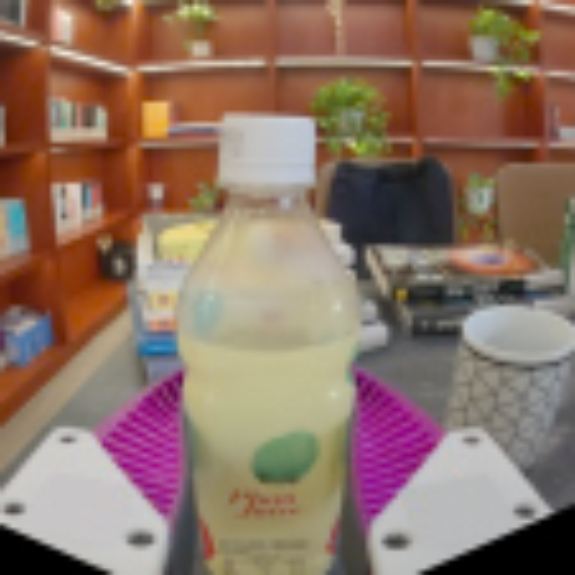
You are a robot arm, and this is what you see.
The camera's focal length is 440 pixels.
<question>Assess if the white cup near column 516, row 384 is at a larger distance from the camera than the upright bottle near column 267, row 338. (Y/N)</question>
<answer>Y</answer>
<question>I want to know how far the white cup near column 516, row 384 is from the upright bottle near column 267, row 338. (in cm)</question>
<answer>approximately 18.4 centimeters</answer>
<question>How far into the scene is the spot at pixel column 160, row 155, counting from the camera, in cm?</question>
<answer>approximately 256.2 centimeters</answer>
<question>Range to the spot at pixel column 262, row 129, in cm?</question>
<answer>approximately 10.0 centimeters</answer>
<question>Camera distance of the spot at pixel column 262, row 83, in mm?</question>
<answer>approximately 2372 millimeters</answer>
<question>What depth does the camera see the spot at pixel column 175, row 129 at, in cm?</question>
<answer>approximately 245.6 centimeters</answer>
